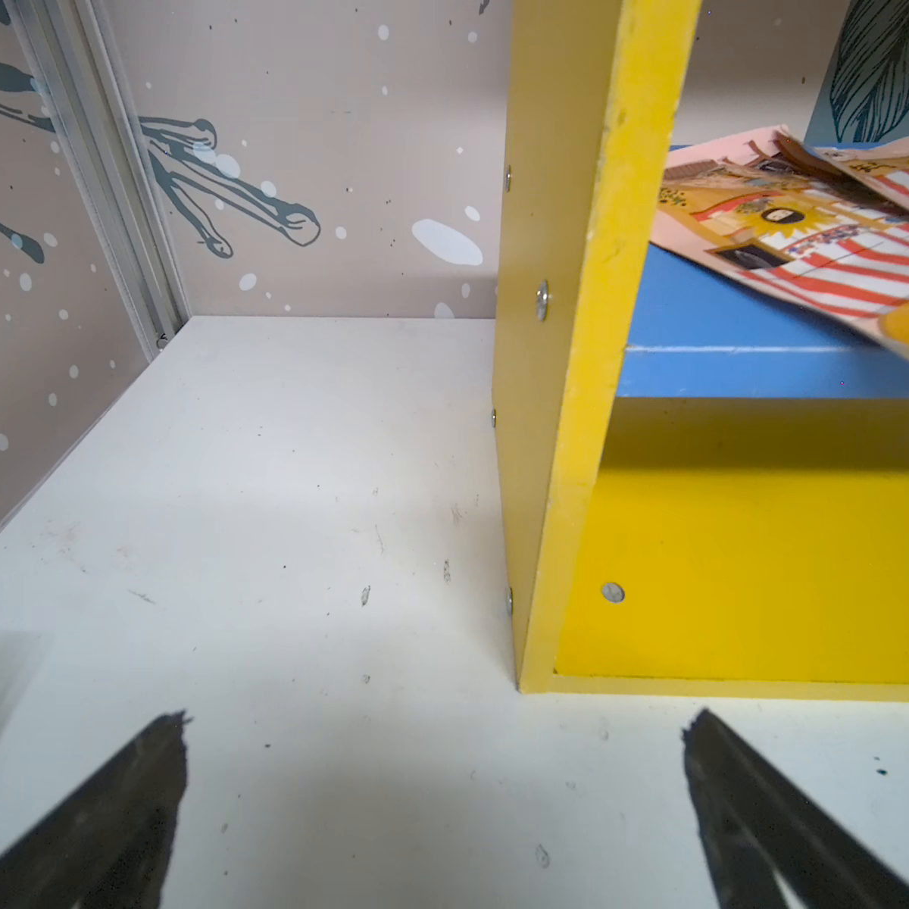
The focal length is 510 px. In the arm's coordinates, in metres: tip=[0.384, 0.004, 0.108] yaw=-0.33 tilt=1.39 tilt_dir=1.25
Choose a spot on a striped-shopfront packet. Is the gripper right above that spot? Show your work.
Striped-shopfront packet: at (859, 260)
Where the gripper would land: (440, 894)
Error right in the picture ≈ 0.111 m
Error up in the picture ≈ 0.087 m
Picture right, in the arm's axes = (cos(yaw), sin(yaw)) = (cos(-0.33), sin(-0.33)) = (0.946, -0.324)
Picture up, in the arm's axes = (-sin(yaw), cos(yaw)) = (0.324, 0.946)
Move = error right * picture right + error up * picture up = 0.111 * (0.946, -0.324) + 0.087 * (0.324, 0.946) = (0.133, 0.046) m
Goal = tip + move = (0.384, 0.004) + (0.133, 0.046) = (0.517, 0.050) m
Distance to move = sqrt(0.133^2 + 0.046^2) = 0.141 m
Lined up (within 0.02 m)? 0.141 >= 0.02, so no
